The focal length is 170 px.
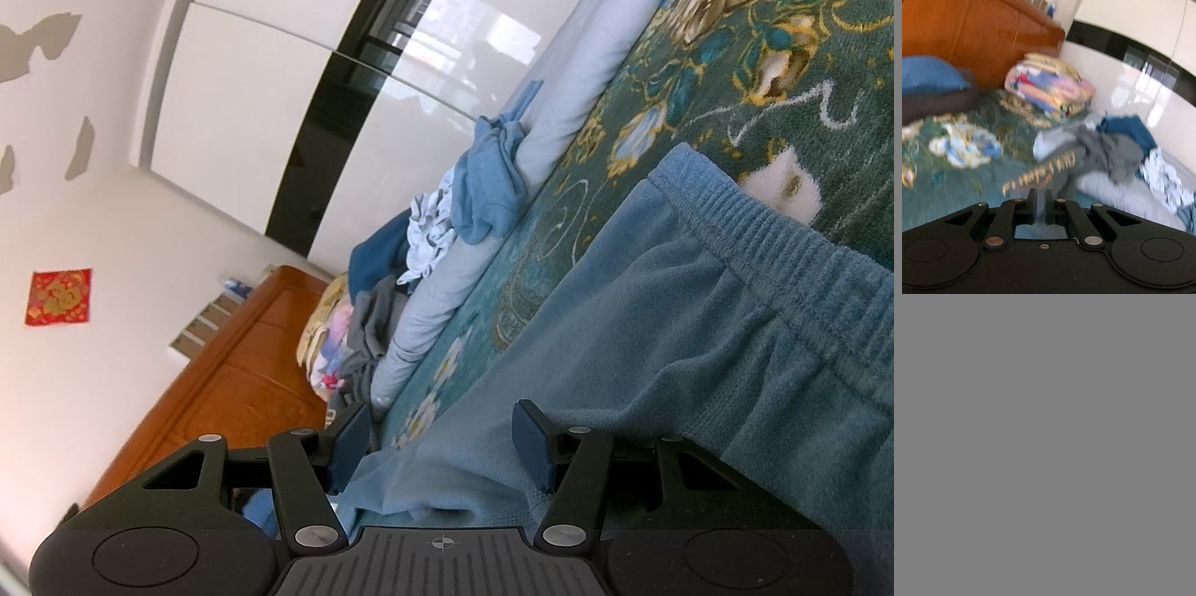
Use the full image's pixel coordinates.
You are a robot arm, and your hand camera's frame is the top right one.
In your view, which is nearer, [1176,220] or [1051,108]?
[1176,220]

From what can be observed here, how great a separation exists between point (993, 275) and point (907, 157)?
1.188 ft

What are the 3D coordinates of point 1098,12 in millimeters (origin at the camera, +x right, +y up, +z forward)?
(517, 1396, 1276)

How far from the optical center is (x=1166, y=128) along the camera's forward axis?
1.333 meters

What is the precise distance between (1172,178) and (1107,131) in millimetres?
276

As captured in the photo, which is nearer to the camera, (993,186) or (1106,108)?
(993,186)

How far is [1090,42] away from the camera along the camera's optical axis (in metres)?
1.425

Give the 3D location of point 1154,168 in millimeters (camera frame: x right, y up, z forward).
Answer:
(346, -67, 473)

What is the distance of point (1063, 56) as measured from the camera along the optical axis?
157.9 cm

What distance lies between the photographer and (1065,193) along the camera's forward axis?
32.2cm

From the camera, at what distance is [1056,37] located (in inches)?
46.29

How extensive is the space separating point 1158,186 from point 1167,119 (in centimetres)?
126.1

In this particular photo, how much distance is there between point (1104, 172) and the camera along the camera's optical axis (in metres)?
0.395

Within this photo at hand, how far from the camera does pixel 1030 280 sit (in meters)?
0.039

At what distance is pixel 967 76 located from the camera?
19.72 inches

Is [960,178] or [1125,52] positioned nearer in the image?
[960,178]

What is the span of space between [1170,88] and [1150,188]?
1.345 metres
